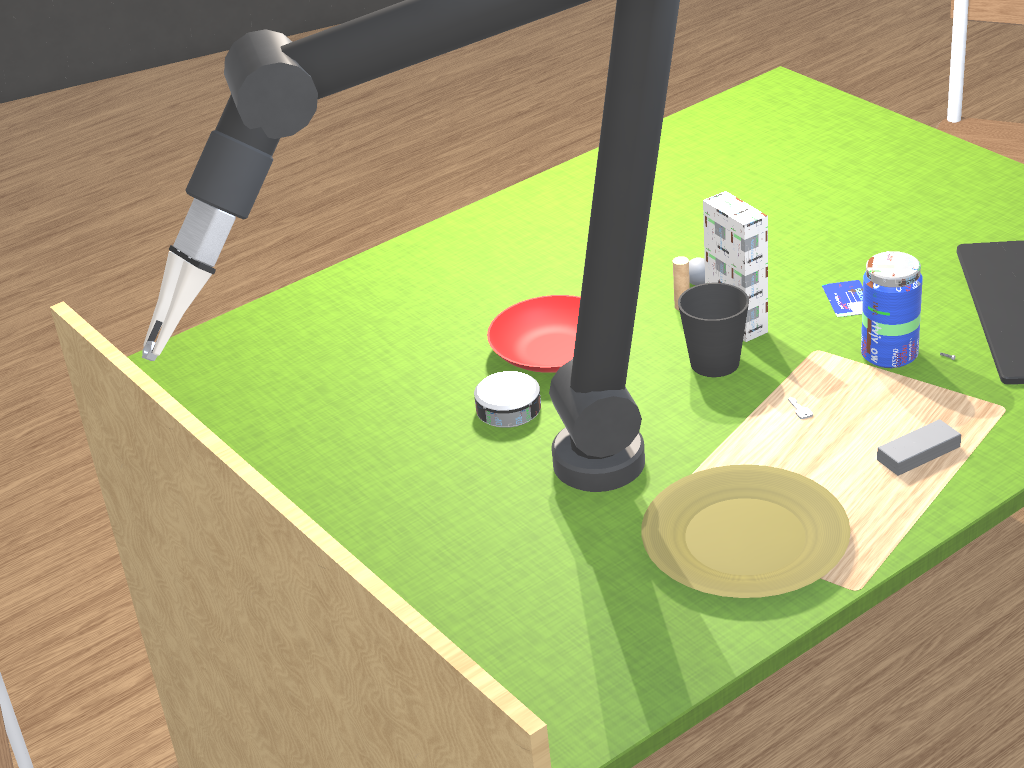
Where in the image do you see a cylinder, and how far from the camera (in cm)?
(680,277), 240.9 cm

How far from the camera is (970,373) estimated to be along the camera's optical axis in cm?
225.9

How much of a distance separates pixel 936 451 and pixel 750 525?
10.20 inches

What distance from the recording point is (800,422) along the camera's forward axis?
2204 mm

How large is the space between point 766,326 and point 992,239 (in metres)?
0.403

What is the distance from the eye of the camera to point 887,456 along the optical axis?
2.104m

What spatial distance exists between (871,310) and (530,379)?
446 millimetres

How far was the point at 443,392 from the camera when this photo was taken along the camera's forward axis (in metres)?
2.327

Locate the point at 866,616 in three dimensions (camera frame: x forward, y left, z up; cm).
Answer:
(309.5, -62.7, -41.1)

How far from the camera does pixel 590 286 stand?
2005mm

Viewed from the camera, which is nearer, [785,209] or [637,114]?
[637,114]

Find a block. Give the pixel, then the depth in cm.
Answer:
[918,447], 210.8 cm

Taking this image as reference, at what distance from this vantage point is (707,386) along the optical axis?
228.6cm

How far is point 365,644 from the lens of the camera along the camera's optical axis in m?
1.912

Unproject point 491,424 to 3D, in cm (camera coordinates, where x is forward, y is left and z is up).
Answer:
(224.9, 2.6, -5.2)

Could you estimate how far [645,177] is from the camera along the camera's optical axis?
192.8cm

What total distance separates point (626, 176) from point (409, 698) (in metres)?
0.612

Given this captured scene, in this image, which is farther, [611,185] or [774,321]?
[774,321]

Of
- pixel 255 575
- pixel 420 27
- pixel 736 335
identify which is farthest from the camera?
pixel 736 335
